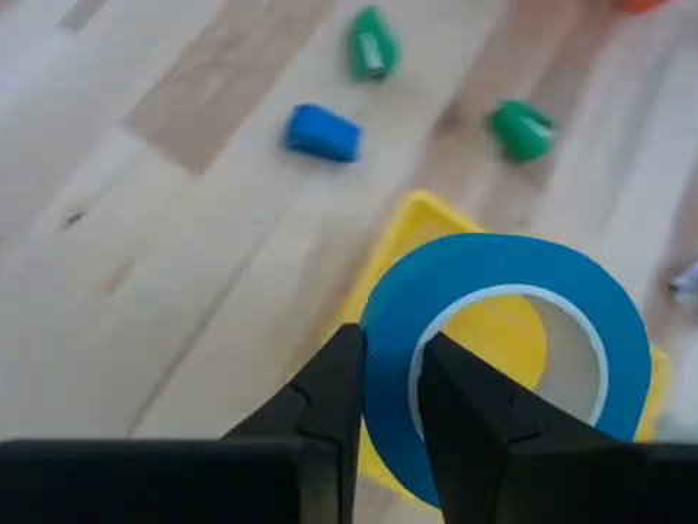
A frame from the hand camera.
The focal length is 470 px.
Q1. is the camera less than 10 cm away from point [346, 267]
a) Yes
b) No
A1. b) No

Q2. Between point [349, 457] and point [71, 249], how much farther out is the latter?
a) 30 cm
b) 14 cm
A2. b) 14 cm

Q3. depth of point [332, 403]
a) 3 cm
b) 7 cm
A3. b) 7 cm

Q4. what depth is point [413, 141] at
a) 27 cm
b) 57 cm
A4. a) 27 cm

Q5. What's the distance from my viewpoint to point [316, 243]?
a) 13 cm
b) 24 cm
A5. b) 24 cm

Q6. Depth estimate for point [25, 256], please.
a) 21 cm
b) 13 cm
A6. a) 21 cm

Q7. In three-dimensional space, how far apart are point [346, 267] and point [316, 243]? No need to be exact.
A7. 2 cm.

